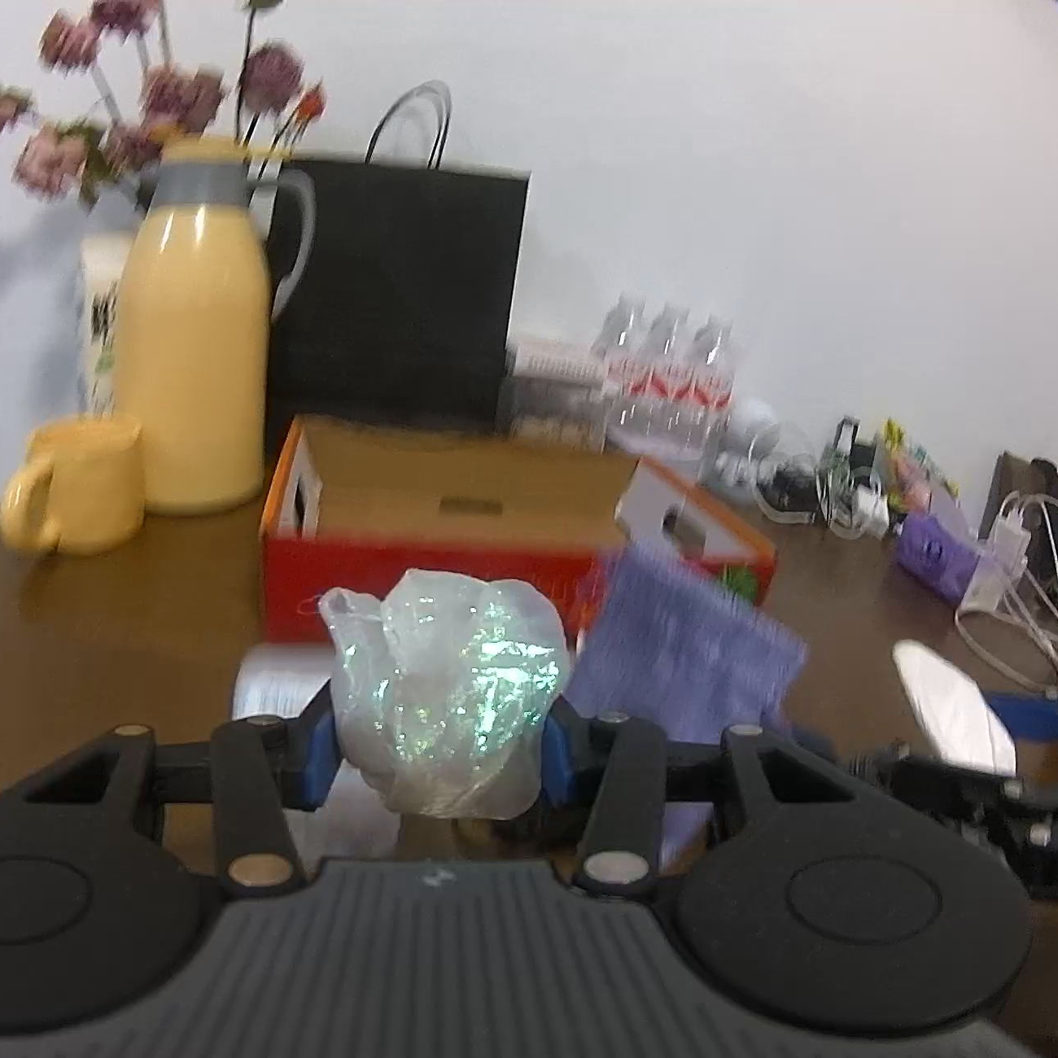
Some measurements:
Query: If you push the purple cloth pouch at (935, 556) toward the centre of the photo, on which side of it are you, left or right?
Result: right
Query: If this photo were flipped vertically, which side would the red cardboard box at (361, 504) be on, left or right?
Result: left
